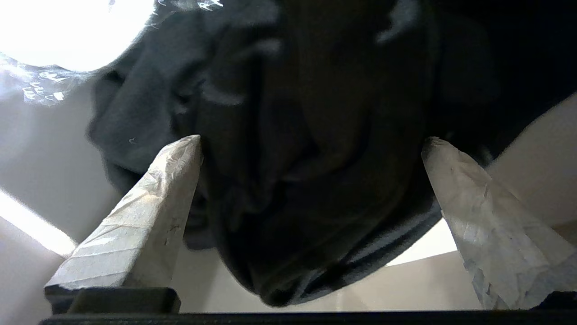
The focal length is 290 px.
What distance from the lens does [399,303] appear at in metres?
0.304

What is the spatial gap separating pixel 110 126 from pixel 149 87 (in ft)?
0.081

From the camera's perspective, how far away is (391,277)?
32.7 cm

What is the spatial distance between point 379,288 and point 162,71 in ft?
1.034

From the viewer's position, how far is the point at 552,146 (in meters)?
0.210

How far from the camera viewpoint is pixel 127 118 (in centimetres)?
12.2

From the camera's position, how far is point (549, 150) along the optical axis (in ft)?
0.696

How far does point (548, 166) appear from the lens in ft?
0.718

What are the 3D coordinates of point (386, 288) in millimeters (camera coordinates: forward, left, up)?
(323, -108, -138)

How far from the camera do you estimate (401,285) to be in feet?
1.034

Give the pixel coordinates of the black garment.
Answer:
(315, 90)

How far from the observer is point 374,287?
331 millimetres

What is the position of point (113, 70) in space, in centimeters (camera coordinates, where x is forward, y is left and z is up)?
(12.8, 7.9, 4.2)
